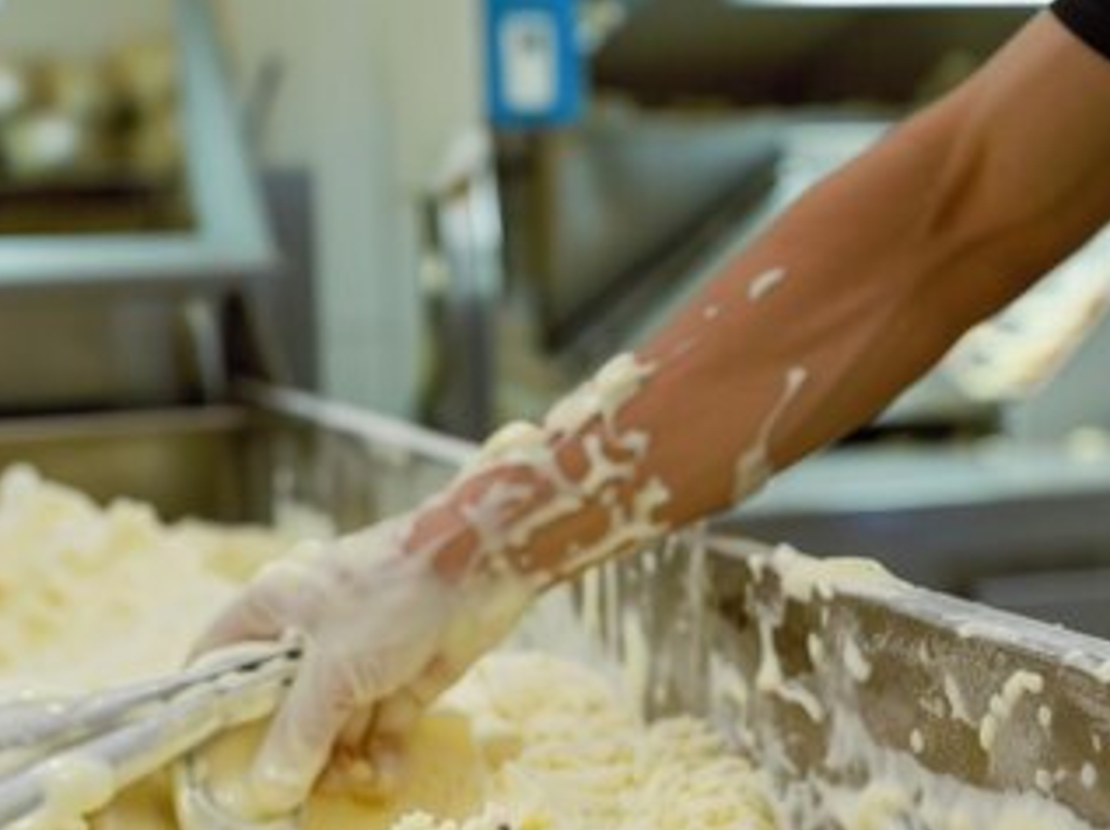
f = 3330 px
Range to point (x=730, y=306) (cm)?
Around 154.1 cm.
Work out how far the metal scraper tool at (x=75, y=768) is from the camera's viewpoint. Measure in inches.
Around 57.2 in.
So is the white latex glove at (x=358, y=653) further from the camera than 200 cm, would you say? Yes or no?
No.
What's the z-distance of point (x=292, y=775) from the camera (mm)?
Around 1485 mm.
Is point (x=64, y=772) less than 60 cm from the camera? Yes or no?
No.
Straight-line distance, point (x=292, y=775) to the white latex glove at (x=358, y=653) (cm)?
Around 6.3 cm.
